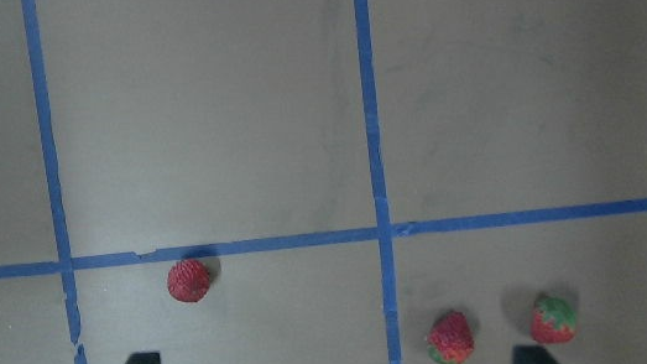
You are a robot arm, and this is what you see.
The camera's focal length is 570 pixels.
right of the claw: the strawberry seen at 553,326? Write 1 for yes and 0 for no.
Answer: 1
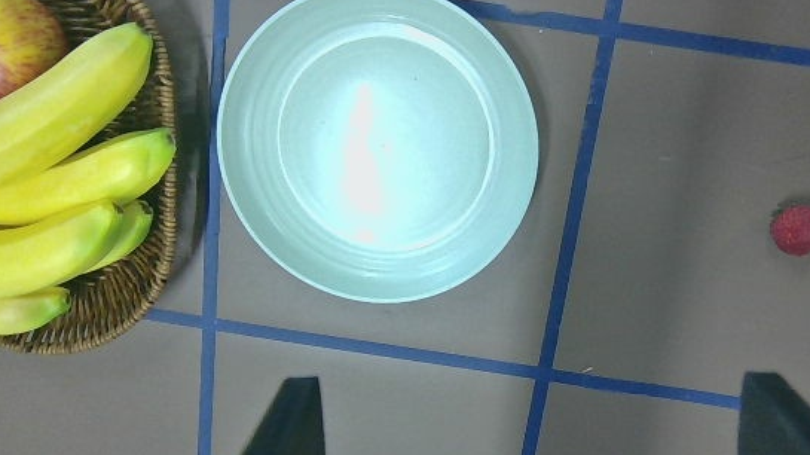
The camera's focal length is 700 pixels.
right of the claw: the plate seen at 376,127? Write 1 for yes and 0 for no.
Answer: 0
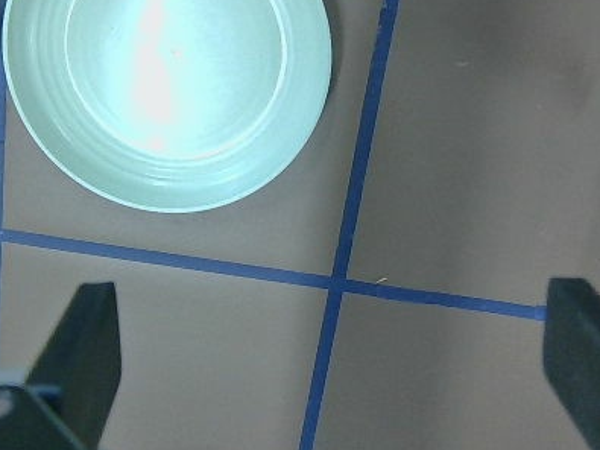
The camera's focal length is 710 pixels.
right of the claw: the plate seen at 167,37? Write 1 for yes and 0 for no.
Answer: 0
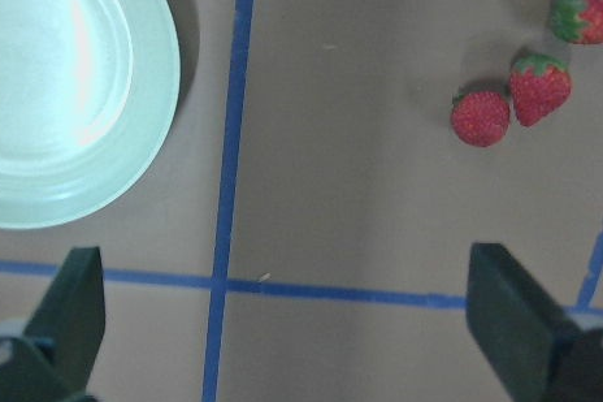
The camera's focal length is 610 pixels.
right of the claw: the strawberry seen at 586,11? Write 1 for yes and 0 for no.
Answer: 1
